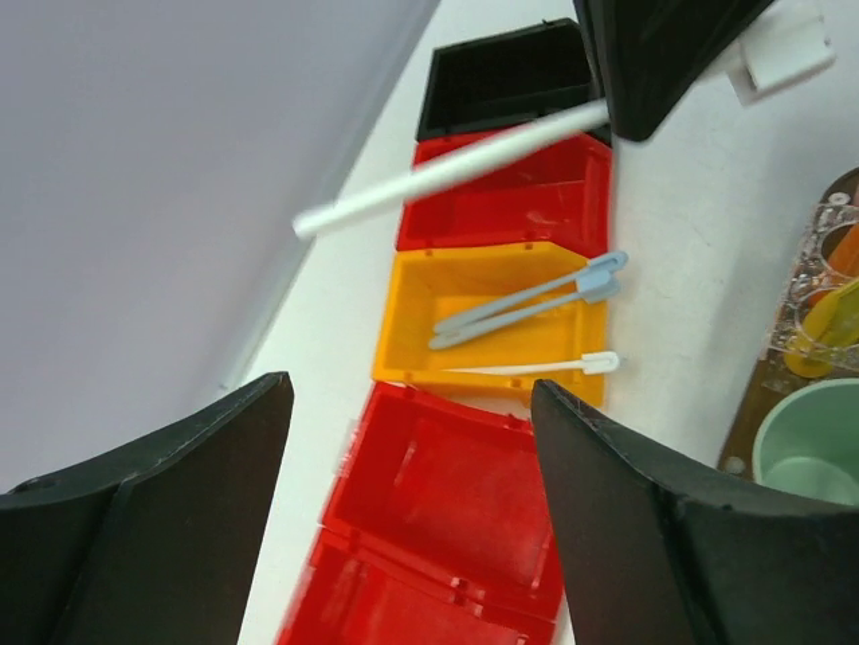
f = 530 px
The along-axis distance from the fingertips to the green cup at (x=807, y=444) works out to 6.8cm.
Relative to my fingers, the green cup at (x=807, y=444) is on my right.
